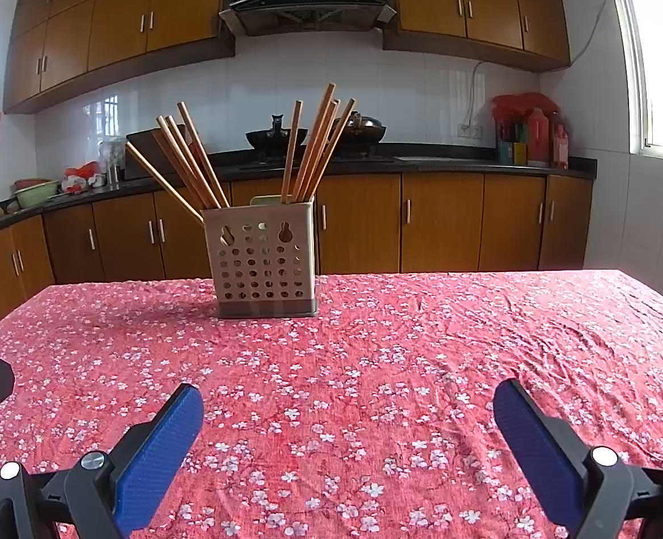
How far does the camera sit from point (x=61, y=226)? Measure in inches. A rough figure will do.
Maybe 57 inches.

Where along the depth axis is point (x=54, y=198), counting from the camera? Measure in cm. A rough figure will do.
I'd estimate 163 centimetres.

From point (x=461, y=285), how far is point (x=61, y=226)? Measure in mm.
My estimate is 1917 millimetres.

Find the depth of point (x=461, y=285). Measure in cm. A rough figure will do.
Point (x=461, y=285) sits about 52 centimetres away.

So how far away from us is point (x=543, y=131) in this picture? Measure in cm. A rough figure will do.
Looks like 161 centimetres.

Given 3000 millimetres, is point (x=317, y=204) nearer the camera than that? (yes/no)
yes

